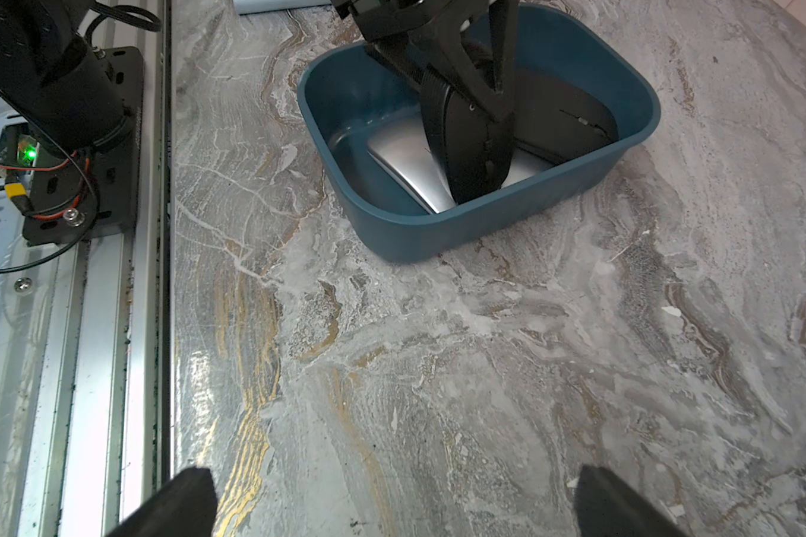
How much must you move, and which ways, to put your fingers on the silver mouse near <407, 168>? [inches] Right: 0 inches, then up: 0 inches, then forward: 9 inches
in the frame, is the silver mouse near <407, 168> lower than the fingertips No
